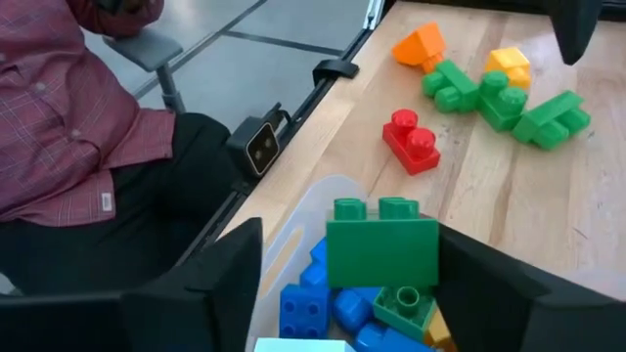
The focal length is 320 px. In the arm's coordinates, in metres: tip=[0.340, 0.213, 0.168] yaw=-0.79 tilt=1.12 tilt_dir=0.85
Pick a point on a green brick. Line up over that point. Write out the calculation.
Green brick: at (381, 249)
Going straight down, the gripper lands at: (344, 231)
Error right in the image ≈ 0.010 m
Error up in the image ≈ -0.016 m
Image right, in the arm's axes = (cos(yaw), sin(yaw)) = (cos(-0.79), sin(-0.79)) = (0.704, -0.710)
Image up, in the arm's axes = (-sin(yaw), cos(yaw)) = (0.710, 0.704)
Move = error right · image right + error up · image up = 0.010 · (0.704, -0.710) + (-0.016) · (0.710, 0.704) = (-0.004, -0.018) m
New position = tip + move = (0.340, 0.213) + (-0.004, -0.018) = (0.336, 0.195) m
Distance to move = √((-0.004)² + (-0.018)²) = 0.018 m
Lined up before the move (within 0.02 m)? 0.018 < 0.02, so yes
